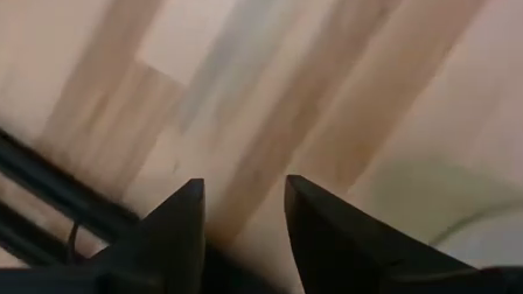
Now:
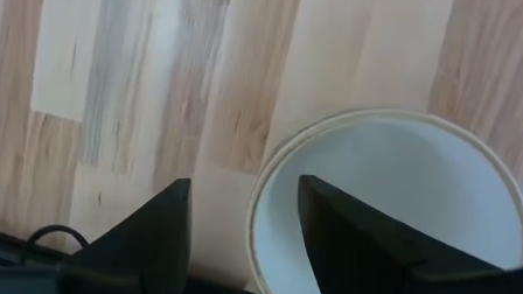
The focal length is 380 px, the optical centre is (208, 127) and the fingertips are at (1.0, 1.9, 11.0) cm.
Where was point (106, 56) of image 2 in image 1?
[236, 32]
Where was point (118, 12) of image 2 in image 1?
out of view
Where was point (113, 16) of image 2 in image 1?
out of view
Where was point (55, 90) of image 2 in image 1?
[169, 46]
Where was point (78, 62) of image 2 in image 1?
[206, 26]
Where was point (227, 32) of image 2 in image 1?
[367, 58]
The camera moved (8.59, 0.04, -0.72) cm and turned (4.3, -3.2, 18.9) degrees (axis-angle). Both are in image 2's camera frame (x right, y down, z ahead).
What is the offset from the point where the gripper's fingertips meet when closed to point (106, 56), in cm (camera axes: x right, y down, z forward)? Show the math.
Match in image 1: (236, 32)
Lens distortion: small
Without the rotation = (236, 32) rotated by (-4.3, 3.2, -18.9) degrees = (229, 54)
Parallax in x = 229 - 106 = 123 px
Pixels from centre = 229 - 208 = 21 px
Depth = (focal length * move right - pixels from centre * move ahead) / parallax = (380 * 8.59 - 21 * (-0.72)) / 123 = (3264.2 - (-15.12)) / 123 = 3279.32 / 123 = 26.7 cm
Right of the camera = (x - centre x) * depth / focal length = (106 - 208) * 26.7 / 380 = -7.2 cm
Down from the camera = (y - centre y) * depth / focal length = (56 - 127) * 26.7 / 380 = -5.0 cm
From the fingertips = (right, down, depth) - fingertips = (-7.2, -5.0, 26.7) - (1.0, 1.9, 11.0) = (-8.2, -6.9, 15.7) cm
Between the fingers? no
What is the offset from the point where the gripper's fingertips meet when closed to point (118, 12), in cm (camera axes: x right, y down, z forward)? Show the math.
Match in image 1: out of view, so can't triangulate
Estimated depth ~ 26.0 cm
Right of the camera = (x - centre x) * depth / focal length = (118 - 208) * 26.0 / 380 = -6.2 cm
Down from the camera = (y - centre y) * depth / focal length = (12 - 127) * 26.0 / 380 = -7.9 cm
From the fingertips = (right, down, depth) - fingertips = (-6.2, -7.9, 26.0) - (1.0, 1.9, 11.0) = (-7.2, -9.8, 15.0) cm
Between the fingers? no
